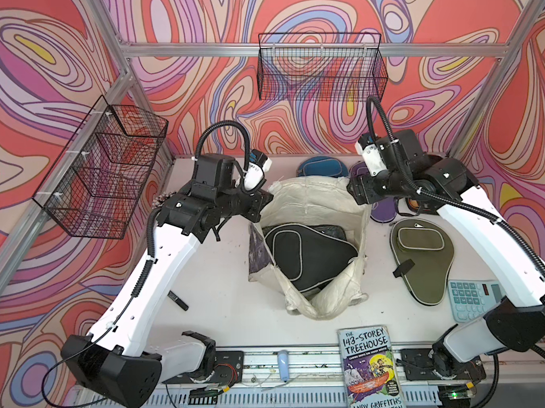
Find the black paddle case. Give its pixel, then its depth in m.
(307, 257), 0.834 m
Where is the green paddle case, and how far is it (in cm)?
(415, 239), 98.1 cm
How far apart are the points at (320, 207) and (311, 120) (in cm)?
42.8
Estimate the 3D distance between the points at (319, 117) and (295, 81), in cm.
17.1
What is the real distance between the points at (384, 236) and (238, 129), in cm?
65.7
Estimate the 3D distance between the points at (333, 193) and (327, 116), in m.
0.458
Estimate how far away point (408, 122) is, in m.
1.146
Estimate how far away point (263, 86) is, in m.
0.908
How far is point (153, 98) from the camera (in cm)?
103.9
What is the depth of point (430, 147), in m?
1.257
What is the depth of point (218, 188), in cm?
52.8
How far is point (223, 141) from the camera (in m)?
1.207
